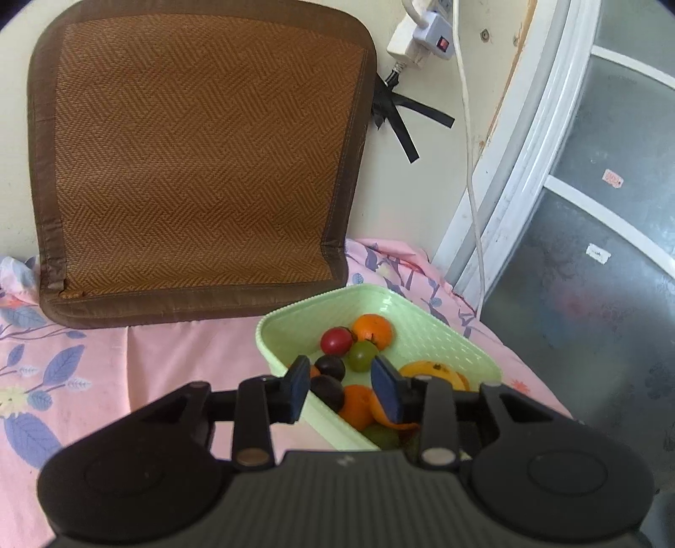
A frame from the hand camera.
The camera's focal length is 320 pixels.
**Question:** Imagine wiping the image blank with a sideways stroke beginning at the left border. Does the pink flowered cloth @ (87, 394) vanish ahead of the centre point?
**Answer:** yes

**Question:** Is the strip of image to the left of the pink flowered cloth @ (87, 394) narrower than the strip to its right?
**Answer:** yes

